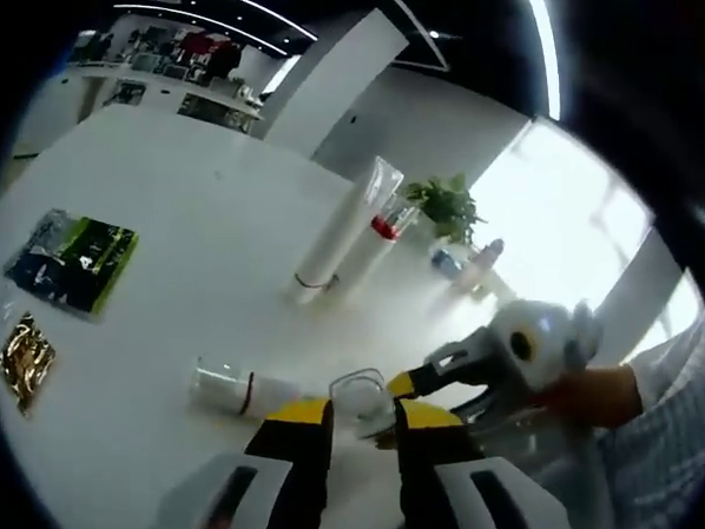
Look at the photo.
Out of the potted plant near (x=445, y=204) and the spot at pixel (x=338, y=283), which is closer in? Format: JSON
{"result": "spot at pixel (x=338, y=283)"}
From the potted plant near (x=445, y=204), how far is the spot at pixel (x=313, y=145) in m? Format: JSON
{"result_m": 2.114}
What's the spatial distance between the spot at pixel (x=437, y=233) and the spot at pixel (x=249, y=243) in m? Format: JSON
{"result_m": 0.864}
how far away is the spot at pixel (x=539, y=165) from the camera in this shot
[m] Format: JSON
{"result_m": 1.796}
which one is more distant the spot at pixel (x=454, y=125) or the spot at pixel (x=313, y=145)
Format: JSON
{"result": "spot at pixel (x=313, y=145)"}
Please give distance of the spot at pixel (x=539, y=165) from the spot at pixel (x=338, y=283). [m] Format: JSON
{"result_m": 2.570}
If you measured from the camera, would the spot at pixel (x=262, y=166) or the spot at pixel (x=437, y=233) be closer? Format: JSON
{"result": "spot at pixel (x=262, y=166)"}
If I'm looking through this camera, how far away is the spot at pixel (x=249, y=243) in m? Format: JSON
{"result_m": 0.328}
